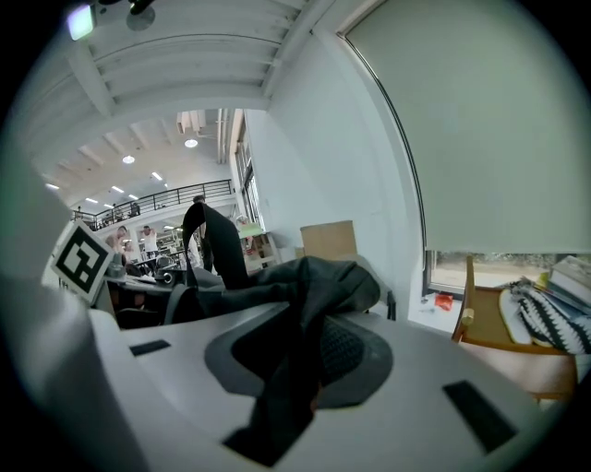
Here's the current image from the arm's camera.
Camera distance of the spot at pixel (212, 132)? Roughly 407.7 centimeters from the viewpoint.
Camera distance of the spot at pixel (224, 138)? Roughly 441.5 centimeters from the viewpoint.
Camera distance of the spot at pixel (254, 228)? Roughly 180.6 centimeters from the viewpoint.
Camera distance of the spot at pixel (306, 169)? Roughly 115.3 centimeters from the viewpoint.
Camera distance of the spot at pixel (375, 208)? Roughly 71.7 centimeters from the viewpoint.
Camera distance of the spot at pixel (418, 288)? Roughly 70.4 centimeters from the viewpoint.
